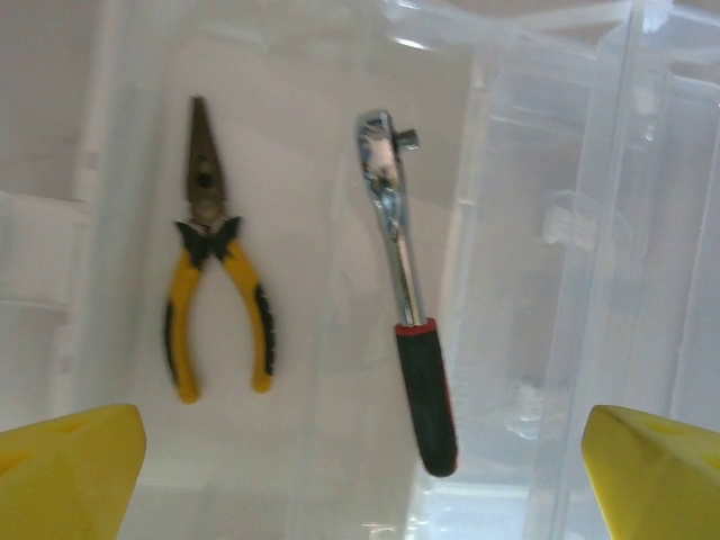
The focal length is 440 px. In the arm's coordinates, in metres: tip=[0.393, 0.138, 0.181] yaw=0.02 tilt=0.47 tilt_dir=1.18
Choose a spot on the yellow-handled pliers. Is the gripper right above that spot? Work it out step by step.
Yellow-handled pliers: at (208, 235)
Spot straight below the gripper: (305, 318)
Error right in the image: about -0.051 m
Error up in the image: about 0.046 m
Image right, in the arm's axes = (cos(yaw), sin(yaw)) = (cos(0.02), sin(0.02)) = (1.000, 0.020)
Image up, in the arm's axes = (-sin(yaw), cos(yaw)) = (-0.020, 1.000)
Move = error right * image right + error up * image up = -0.051 * (1.000, 0.020) + 0.046 * (-0.020, 1.000) = (-0.052, 0.045) m
Target = tip + move = (0.393, 0.138) + (-0.052, 0.045) = (0.341, 0.183) m
Length of the move = sqrt((-0.052)^2 + 0.045^2) = 0.069 m
Lined up (within 0.02 m)? 0.069 >= 0.02, so no
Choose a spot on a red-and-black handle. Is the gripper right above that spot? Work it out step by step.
Red-and-black handle: at (419, 342)
Spot straight below the gripper: (305, 318)
Error right in the image: about 0.038 m
Error up in the image: about 0.002 m
Image right, in the arm's axes = (cos(yaw), sin(yaw)) = (cos(0.02), sin(0.02)) = (1.000, 0.020)
Image up, in the arm's axes = (-sin(yaw), cos(yaw)) = (-0.020, 1.000)
Move = error right * image right + error up * image up = 0.038 * (1.000, 0.020) + 0.002 * (-0.020, 1.000) = (0.038, 0.003) m
Target = tip + move = (0.393, 0.138) + (0.038, 0.003) = (0.431, 0.141) m
Length of the move = sqrt(0.038^2 + 0.003^2) = 0.038 m
Lined up (within 0.02 m)? 0.038 >= 0.02, so no
